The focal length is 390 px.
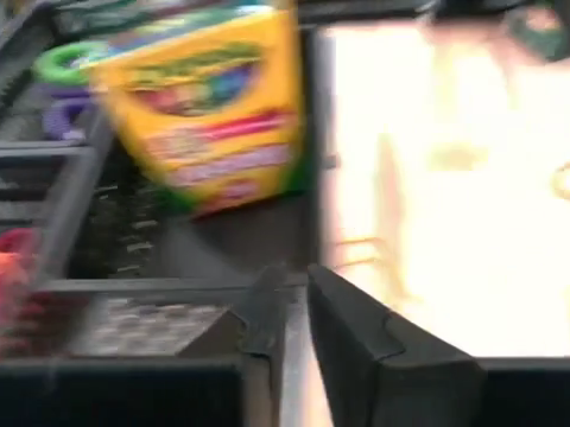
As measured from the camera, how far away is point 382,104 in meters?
0.444

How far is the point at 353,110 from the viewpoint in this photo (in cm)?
44.6

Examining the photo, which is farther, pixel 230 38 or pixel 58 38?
pixel 58 38

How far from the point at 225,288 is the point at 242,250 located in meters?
0.064

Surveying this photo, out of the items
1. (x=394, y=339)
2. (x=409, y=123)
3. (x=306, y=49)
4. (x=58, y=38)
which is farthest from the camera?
(x=409, y=123)

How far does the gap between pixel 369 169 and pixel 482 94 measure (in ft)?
0.526

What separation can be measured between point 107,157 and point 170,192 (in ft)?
0.112

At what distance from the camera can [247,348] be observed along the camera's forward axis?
0.200 feet

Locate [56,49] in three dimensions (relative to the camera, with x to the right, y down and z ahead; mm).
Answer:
(-178, -128, 289)

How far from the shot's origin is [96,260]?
0.167 m

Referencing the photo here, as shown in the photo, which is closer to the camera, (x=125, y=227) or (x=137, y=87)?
(x=137, y=87)

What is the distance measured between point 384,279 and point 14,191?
27.2 cm

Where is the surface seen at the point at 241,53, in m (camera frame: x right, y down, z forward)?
(-0.017, -0.061, 0.146)

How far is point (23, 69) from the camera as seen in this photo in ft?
0.872

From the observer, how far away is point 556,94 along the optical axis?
41.7 centimetres

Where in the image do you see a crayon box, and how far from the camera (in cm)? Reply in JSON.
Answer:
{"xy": [219, 107], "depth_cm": 16.0}

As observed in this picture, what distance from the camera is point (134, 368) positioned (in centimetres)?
3.4

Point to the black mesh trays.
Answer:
[82, 190]

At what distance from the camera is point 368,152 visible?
0.408 meters
